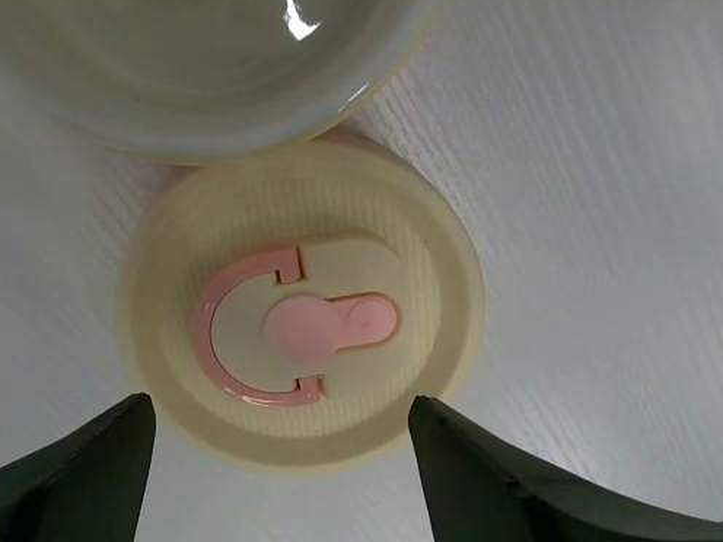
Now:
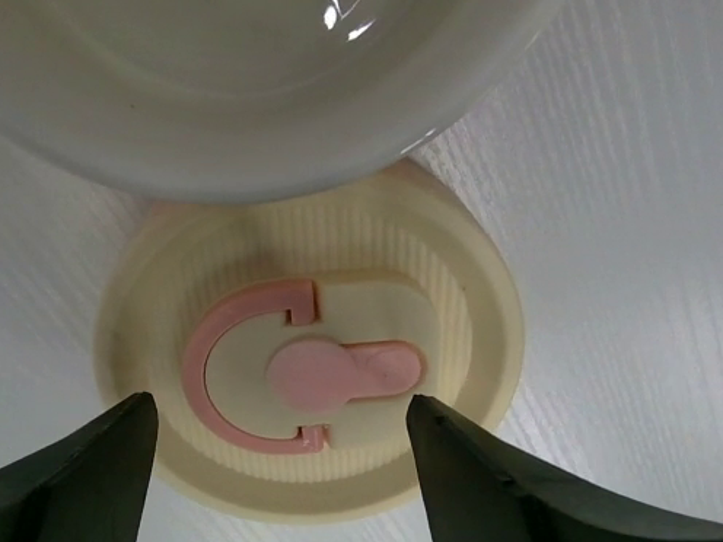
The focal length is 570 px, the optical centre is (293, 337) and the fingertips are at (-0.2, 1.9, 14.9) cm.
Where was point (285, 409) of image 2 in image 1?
[282, 362]
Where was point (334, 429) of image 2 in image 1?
[327, 379]
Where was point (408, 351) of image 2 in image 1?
[384, 302]
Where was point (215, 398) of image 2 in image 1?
[221, 357]
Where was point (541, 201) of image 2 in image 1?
[487, 166]
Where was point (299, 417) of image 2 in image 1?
[295, 369]
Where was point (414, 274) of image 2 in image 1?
[382, 233]
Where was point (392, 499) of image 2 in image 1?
[385, 445]
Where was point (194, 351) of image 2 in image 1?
[200, 316]
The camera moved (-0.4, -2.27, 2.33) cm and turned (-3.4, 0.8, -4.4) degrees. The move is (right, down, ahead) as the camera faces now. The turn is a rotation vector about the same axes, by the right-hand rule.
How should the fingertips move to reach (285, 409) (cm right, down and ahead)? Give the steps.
In image 1: (282, 362)
Lens distortion: small
With the camera's turn undone = (282, 362) rotated by (3.4, -0.8, 4.4) degrees = (273, 327)
Parallax in y = 327 - 409 = -82 px
Pixels from centre = 327 - 337 = -10 px
Depth = (focal length * move down - pixels from centre * move ahead) / parallax = (570 * (-2.27) - (-10) * 2.33) / (-82) = (-1293.9 - (-23.3)) / (-82) = -1270.6 / (-82) = 15.5 cm
Right of the camera = (x - centre x) * depth / focal length = (285 - 293) * 15.5 / 570 = -0.2 cm
Down from the camera = (y - centre y) * depth / focal length = (409 - 337) * 15.5 / 570 = 2.0 cm
Offset = (right, down, depth) - fingertips = (-0.2, 2.0, 15.5) - (-0.2, 1.9, 14.9) = (0.0, 0.1, 0.6) cm
Between the fingers? yes
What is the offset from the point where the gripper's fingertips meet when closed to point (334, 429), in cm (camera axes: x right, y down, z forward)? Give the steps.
In image 1: (327, 379)
Lens distortion: small
With the camera's turn undone = (327, 379) rotated by (3.4, -0.8, 4.4) degrees = (317, 347)
Parallax in y = 347 - 429 = -82 px
Pixels from centre = 347 - 337 = 10 px
Depth = (focal length * move down - pixels from centre * move ahead) / parallax = (570 * (-2.27) - 10 * 2.33) / (-82) = (-1293.9 - 23.3) / (-82) = -1317.2 / (-82) = 16.1 cm
Right of the camera = (x - centre x) * depth / focal length = (334 - 293) * 16.1 / 570 = 1.2 cm
Down from the camera = (y - centre y) * depth / focal length = (429 - 337) * 16.1 / 570 = 2.6 cm
Offset = (right, down, depth) - fingertips = (1.2, 2.6, 16.1) - (-0.2, 1.9, 14.9) = (1.4, 0.7, 1.2) cm
Between the fingers? maybe
